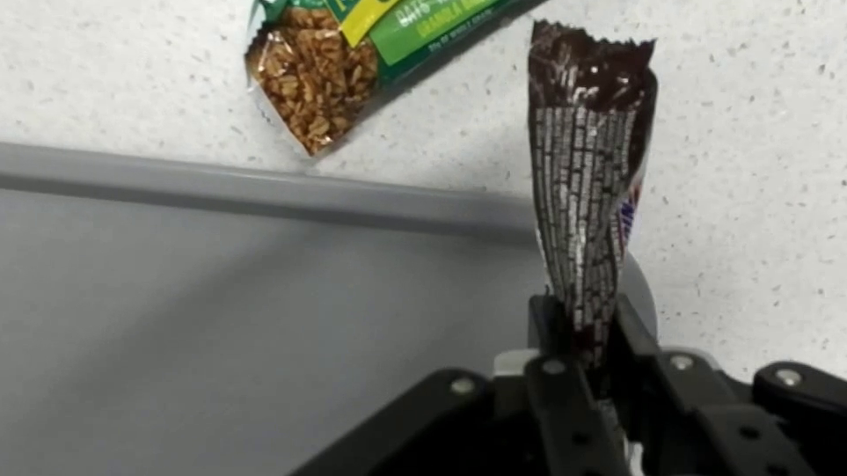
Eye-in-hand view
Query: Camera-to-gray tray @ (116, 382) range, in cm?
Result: Somewhere near 27.1 cm.
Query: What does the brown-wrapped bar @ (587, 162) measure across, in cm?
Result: About 2.3 cm, judging by the image.
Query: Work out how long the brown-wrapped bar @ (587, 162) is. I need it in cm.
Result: 7.3 cm end to end.
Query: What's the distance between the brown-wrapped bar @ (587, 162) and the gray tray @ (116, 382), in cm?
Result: ~23.0 cm
